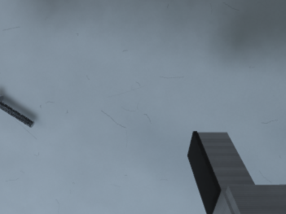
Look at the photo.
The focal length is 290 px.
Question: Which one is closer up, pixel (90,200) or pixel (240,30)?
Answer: Pixel (240,30), by the look of it.

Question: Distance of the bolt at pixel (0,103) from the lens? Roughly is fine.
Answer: The bolt at pixel (0,103) sits about 0.19 metres away.

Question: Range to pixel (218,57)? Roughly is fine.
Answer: Estimated at 0.17 metres.

